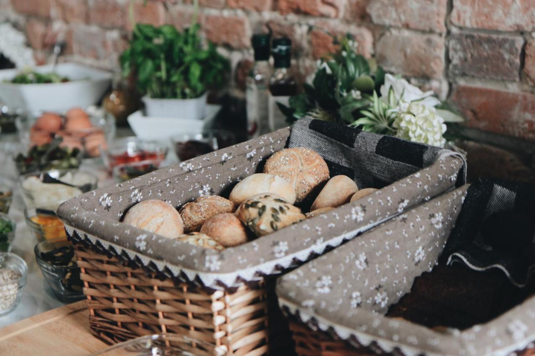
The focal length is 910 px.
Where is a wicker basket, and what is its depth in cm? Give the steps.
Location: (231, 273)
Edge pixels: (87, 286), (462, 177)
Apparent size = sqrt((462 - 87)^2 + (286 - 177)^2) = 391 px
Real size ≈ 43.9 cm
Distance = focal length * real size / apparent size = 910 * 43.9 / 391 = 102.2 cm
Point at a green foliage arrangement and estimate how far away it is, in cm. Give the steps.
Location: (370, 100)
Edge pixels: (304, 84), (462, 120)
Apparent size = sqrt((462 - 304)^2 + (120 - 84)^2) = 162 px
Real size ≈ 23.9 cm
Distance = focal length * real size / apparent size = 910 * 23.9 / 162 = 134.3 cm
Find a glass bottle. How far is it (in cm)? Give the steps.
Location: (258, 87)
Edge pixels: (254, 137), (261, 34)
Apparent size = sqrt((261 - 254)^2 + (137 - 34)^2) = 103 px
Real size ≈ 18.7 cm
Distance = focal length * real size / apparent size = 910 * 18.7 / 103 = 165.2 cm
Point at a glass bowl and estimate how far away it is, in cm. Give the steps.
Location: (69, 133)
Edge pixels: (17, 129), (114, 132)
Apparent size = sqrt((114 - 17)^2 + (132 - 129)^2) = 97 px
Real size ≈ 19.3 cm
Distance = focal length * real size / apparent size = 910 * 19.3 / 97 = 181.1 cm
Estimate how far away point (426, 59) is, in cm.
142.9
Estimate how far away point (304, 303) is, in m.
0.920
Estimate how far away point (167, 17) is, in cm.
197.9
